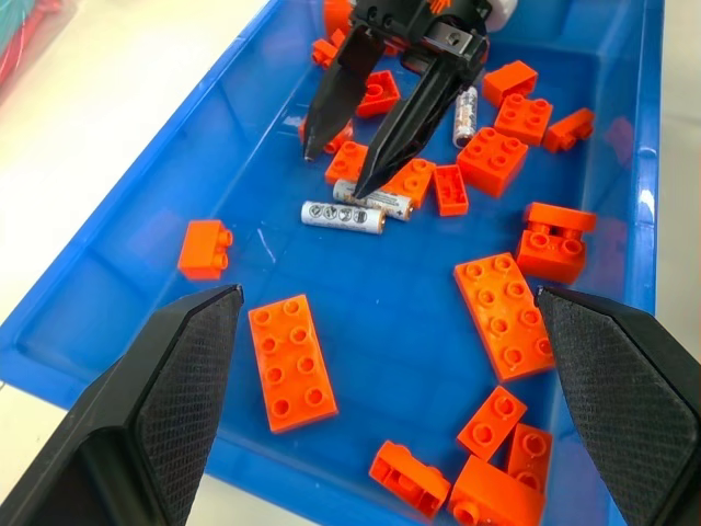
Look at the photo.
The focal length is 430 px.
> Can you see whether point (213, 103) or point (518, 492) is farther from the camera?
Point (213, 103).
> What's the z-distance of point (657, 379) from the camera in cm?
Roughly 6.2 centimeters.
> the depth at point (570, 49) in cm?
Roughly 29.9 centimeters.
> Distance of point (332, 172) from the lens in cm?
Roughly 25.5 centimeters.
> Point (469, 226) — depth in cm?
Roughly 23.6 centimeters.
